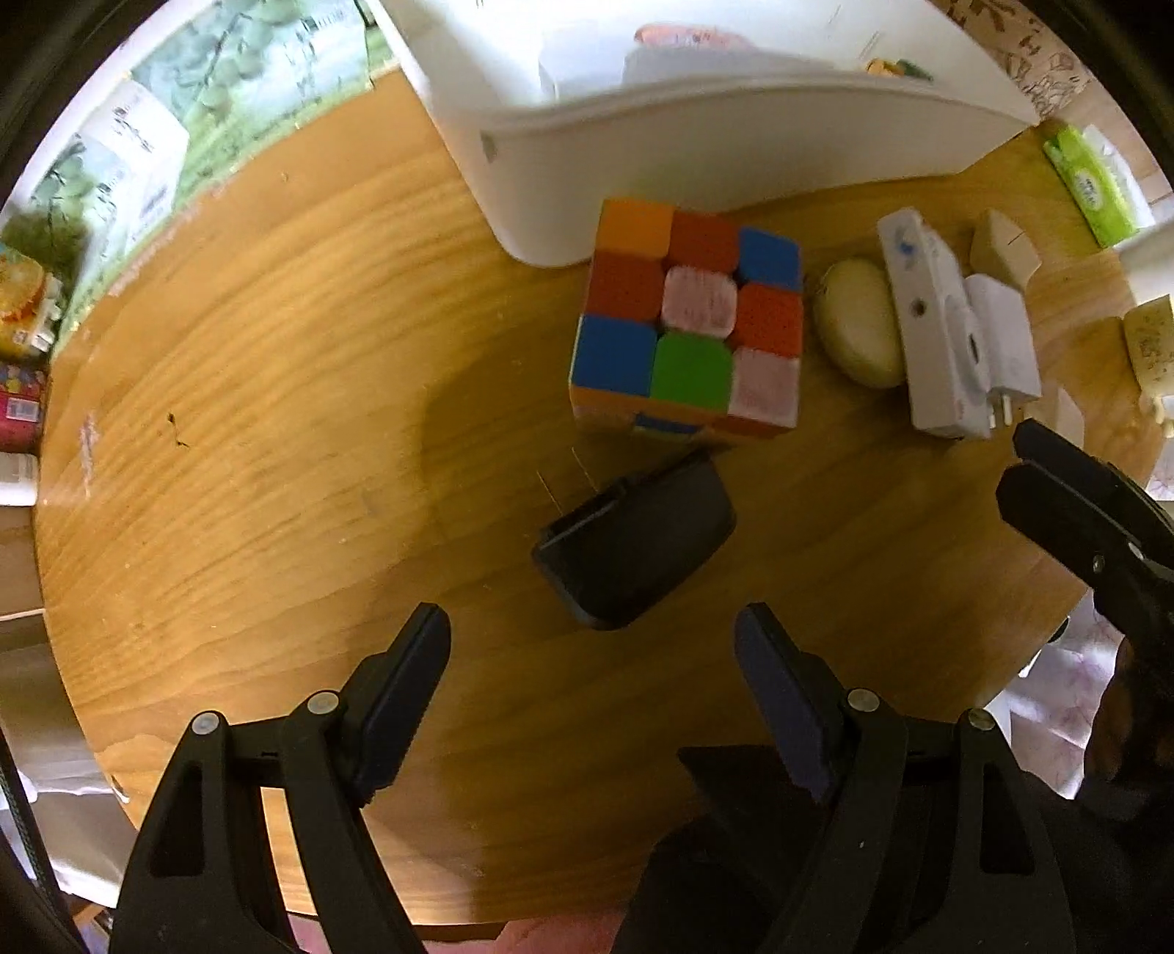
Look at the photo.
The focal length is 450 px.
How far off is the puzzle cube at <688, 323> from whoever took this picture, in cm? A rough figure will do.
roughly 10 cm
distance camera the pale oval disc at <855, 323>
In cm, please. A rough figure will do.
roughly 15 cm
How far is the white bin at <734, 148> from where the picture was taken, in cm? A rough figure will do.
roughly 11 cm
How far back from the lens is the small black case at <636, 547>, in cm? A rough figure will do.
roughly 14 cm
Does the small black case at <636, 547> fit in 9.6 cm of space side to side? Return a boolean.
true
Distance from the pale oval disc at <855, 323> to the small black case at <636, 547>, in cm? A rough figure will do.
roughly 13 cm
